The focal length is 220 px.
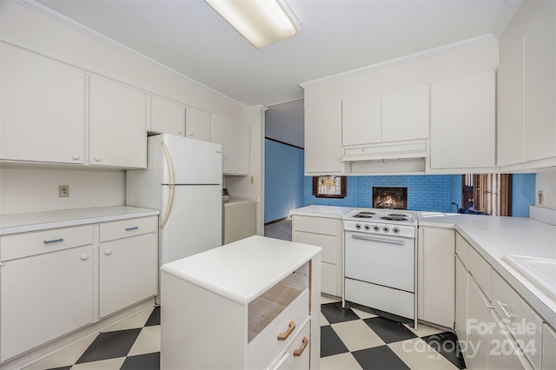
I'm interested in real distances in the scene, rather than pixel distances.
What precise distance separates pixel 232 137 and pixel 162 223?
5.63 feet

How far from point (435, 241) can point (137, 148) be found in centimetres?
286

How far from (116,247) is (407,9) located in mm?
2958

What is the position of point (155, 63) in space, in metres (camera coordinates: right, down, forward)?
(-1.31, -1.30, 2.38)

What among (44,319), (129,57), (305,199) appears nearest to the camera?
(44,319)

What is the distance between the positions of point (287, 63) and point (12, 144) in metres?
2.34

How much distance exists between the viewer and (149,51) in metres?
2.20

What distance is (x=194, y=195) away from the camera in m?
2.43

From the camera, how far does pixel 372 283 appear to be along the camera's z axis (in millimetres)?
2080

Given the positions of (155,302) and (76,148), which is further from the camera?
(155,302)

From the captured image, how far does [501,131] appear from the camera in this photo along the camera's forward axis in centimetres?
181

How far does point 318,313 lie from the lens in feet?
4.09

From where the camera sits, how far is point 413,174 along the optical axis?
2.32m

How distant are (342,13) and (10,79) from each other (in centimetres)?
238

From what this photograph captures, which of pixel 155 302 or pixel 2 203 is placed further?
pixel 155 302

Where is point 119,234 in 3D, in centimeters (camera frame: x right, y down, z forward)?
(-136, 43, 191)

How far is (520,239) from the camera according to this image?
1.28 meters

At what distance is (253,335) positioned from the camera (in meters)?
0.99

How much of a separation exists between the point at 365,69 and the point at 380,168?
111cm

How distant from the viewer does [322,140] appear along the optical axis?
276cm

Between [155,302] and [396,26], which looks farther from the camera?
[155,302]

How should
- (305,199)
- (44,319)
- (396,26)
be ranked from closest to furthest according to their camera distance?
(44,319) < (396,26) < (305,199)

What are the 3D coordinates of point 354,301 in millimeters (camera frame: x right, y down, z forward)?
(741, 1139, 2172)
